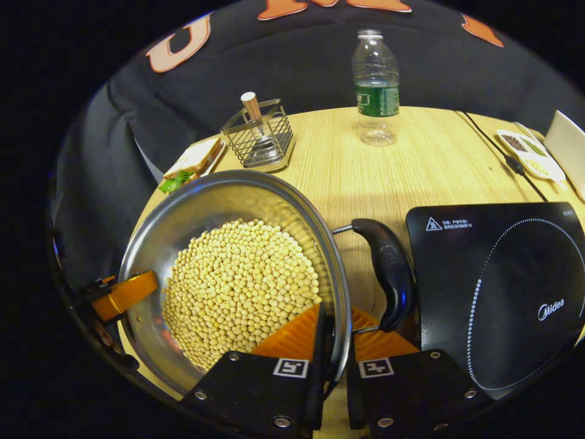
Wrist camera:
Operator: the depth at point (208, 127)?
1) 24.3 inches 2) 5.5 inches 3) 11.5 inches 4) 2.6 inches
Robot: 1
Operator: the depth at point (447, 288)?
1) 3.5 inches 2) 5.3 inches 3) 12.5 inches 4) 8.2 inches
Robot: 1
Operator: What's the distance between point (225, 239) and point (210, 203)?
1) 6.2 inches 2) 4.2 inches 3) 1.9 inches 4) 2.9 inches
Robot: 3
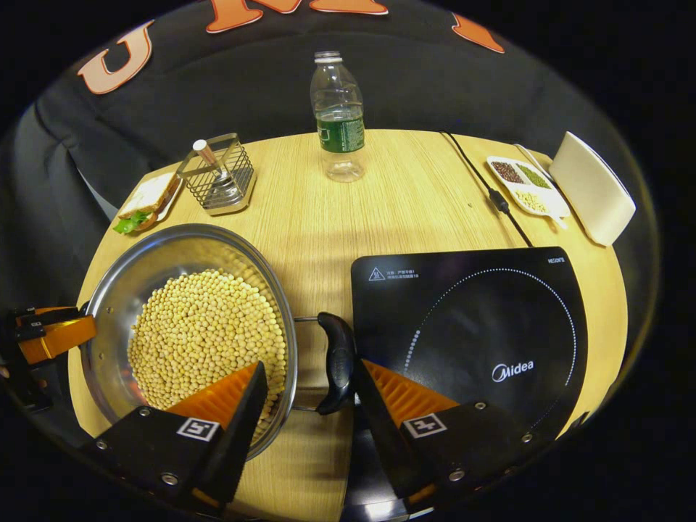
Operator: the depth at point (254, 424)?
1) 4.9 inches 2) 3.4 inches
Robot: 2
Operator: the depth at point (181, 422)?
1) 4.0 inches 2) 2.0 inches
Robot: 2
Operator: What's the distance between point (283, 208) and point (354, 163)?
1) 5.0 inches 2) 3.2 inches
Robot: 1
